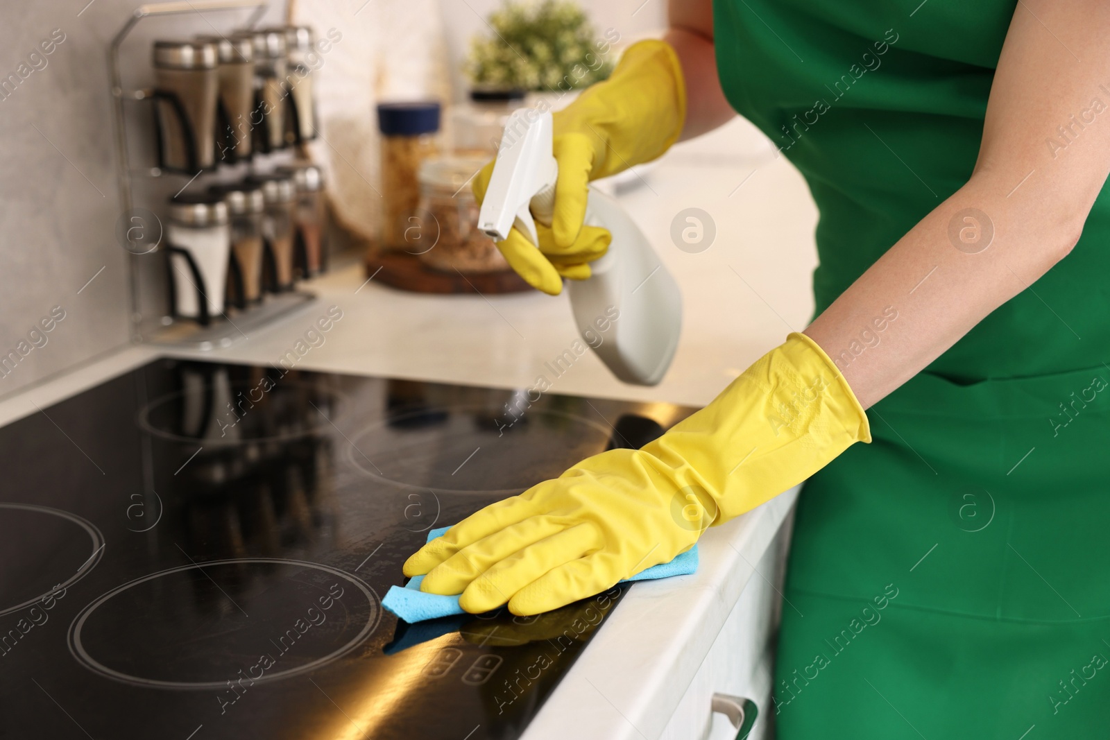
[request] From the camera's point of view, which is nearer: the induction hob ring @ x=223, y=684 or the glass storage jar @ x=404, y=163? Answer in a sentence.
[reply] In the depth comparison of the induction hob ring @ x=223, y=684 and the glass storage jar @ x=404, y=163, the closer one is the induction hob ring.
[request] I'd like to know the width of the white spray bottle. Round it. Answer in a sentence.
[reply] Measured across, the white spray bottle comes to 0.06 metres.
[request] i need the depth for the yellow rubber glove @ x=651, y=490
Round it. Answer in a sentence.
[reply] The distance from the camera to the yellow rubber glove @ x=651, y=490 is 0.93 metres.
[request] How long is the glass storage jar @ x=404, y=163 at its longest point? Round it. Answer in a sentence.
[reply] The physical length of the glass storage jar @ x=404, y=163 comes to roughly 0.15 metres.
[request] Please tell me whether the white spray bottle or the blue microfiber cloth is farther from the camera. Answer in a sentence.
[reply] Between the blue microfiber cloth and the white spray bottle, the one that lies farther from the camera is the white spray bottle.
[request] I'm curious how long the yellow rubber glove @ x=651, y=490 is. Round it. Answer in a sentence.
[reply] From one end to the other, the yellow rubber glove @ x=651, y=490 is roughly 0.28 metres.
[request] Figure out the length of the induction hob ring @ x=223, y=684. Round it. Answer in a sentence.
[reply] At its longest, the induction hob ring @ x=223, y=684 measures roughly 0.17 metres.
